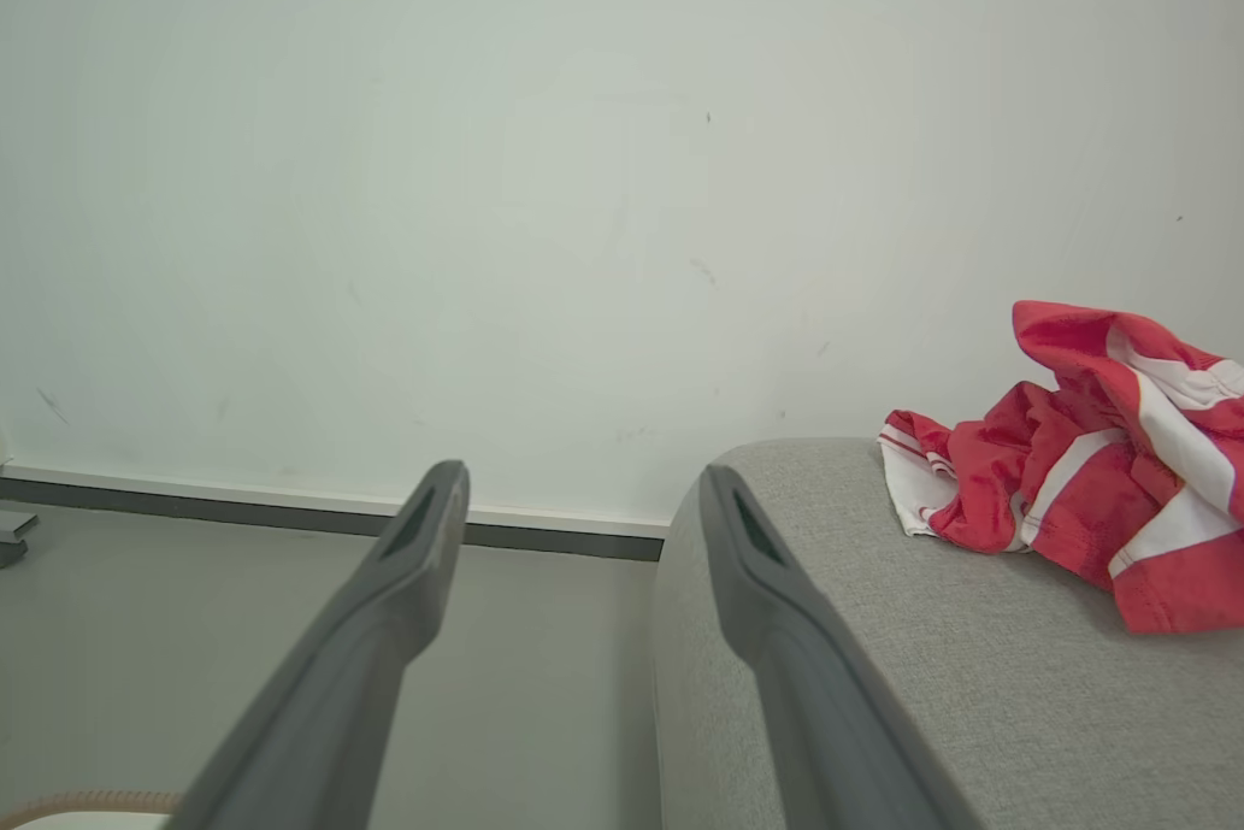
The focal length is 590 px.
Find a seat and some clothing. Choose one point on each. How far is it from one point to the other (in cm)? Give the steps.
Seat: pixel (966, 687), depth ≈ 27.7 cm
Clothing: pixel (1122, 470), depth ≈ 30.1 cm
Difference across the image ≈ 14.5 cm
Depth difference = 30.1 - 27.7 = 2.4 cm
Distance = √(difference across the image² + depth difference²) = √(14.5² + 2.4²) = 14.7 cm
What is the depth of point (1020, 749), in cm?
24.7
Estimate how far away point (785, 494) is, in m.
0.440
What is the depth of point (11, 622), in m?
0.696
